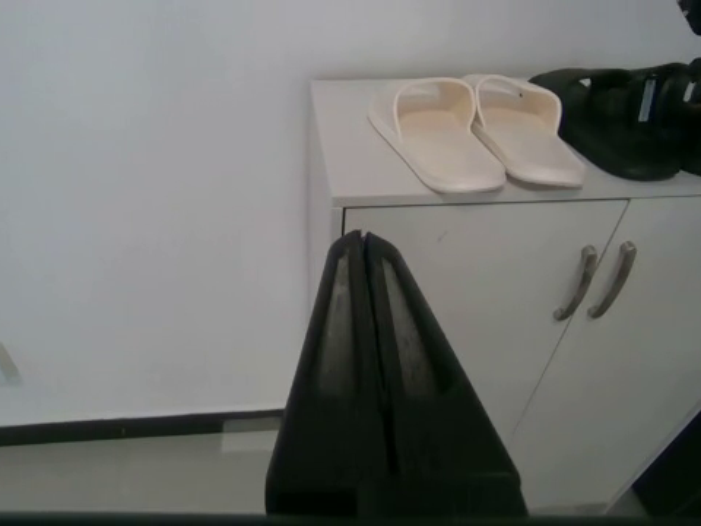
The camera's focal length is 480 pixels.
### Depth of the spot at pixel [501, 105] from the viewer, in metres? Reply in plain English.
The depth of the spot at pixel [501, 105] is 0.403 metres.

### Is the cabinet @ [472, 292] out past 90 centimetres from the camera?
no

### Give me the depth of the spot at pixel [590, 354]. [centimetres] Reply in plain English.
In this image, the depth of the spot at pixel [590, 354] is roughly 47.9 centimetres.

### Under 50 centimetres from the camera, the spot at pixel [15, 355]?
no

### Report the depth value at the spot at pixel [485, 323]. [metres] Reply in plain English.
The distance between the lens and the spot at pixel [485, 323] is 0.426 metres.

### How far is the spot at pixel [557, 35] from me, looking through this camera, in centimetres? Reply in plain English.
From the lens, the spot at pixel [557, 35] is about 53.4 centimetres away.

